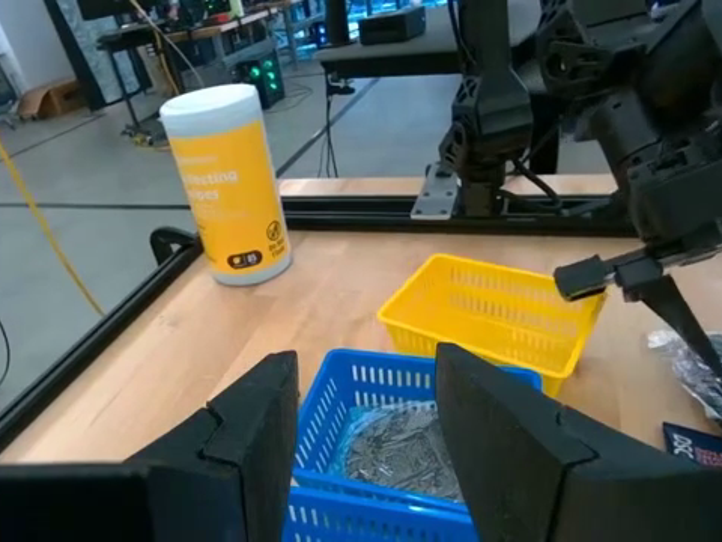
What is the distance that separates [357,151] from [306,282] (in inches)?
114.25

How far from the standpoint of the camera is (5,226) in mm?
3329

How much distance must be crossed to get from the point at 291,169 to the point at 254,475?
3.440 meters

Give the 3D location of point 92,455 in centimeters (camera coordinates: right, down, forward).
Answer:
(-22.7, 15.6, 39.0)

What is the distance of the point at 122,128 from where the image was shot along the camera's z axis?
522.4 cm

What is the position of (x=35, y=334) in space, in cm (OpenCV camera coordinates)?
(-150.1, 29.5, 210.5)

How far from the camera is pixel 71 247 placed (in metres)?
2.881

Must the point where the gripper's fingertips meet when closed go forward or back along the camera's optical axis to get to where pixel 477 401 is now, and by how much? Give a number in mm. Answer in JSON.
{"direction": "back", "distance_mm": 25}

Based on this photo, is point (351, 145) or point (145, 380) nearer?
point (145, 380)

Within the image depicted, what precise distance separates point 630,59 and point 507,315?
0.217 meters

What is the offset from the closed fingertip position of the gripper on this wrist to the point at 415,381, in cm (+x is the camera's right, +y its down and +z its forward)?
(4.0, 6.3, 25.9)

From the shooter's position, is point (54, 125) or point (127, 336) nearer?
point (127, 336)

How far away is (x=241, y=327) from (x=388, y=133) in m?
3.264

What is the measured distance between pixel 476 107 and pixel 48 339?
2.207 meters

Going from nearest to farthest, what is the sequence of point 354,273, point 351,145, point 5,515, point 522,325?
point 5,515, point 522,325, point 354,273, point 351,145

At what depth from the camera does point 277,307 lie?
539 millimetres

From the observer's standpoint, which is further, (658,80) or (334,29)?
(334,29)

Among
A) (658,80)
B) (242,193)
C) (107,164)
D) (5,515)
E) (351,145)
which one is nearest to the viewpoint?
(5,515)

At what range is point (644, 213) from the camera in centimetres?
32.8

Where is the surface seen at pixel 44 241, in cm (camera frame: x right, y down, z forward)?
(-207.2, -19.3, 300.1)

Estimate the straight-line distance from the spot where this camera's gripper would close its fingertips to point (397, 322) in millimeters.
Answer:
287

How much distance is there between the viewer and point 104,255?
9.003ft

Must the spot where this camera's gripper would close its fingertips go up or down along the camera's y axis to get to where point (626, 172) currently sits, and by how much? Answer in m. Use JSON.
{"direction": "up", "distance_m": 0.087}

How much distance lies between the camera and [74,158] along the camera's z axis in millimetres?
4649

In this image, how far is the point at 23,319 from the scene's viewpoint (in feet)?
7.289

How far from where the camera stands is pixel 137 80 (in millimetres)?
5147

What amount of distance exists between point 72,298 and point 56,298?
103 millimetres
